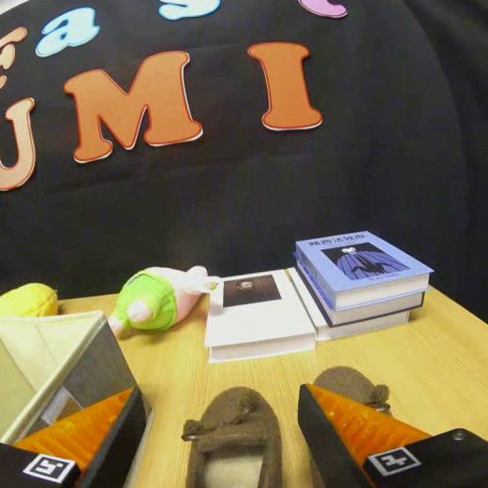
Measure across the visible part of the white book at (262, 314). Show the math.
True span ≈ 15.2 cm
Endpoints: (206, 323), (303, 309)
Apparent span = sqrt((303 - 206)^2 + (323 - 309)^2) = 98 px
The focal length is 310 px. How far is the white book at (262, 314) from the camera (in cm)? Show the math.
Distance from the camera = focal length * true span / apparent span = 310 * 15.2 / 98 = 48.1 cm
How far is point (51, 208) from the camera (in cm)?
77.0
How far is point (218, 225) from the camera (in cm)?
78.8
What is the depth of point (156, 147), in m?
0.72
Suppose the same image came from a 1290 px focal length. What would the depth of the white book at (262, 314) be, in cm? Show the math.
Distance from the camera = focal length * true span / apparent span = 1290 * 15.2 / 98 = 200.1 cm
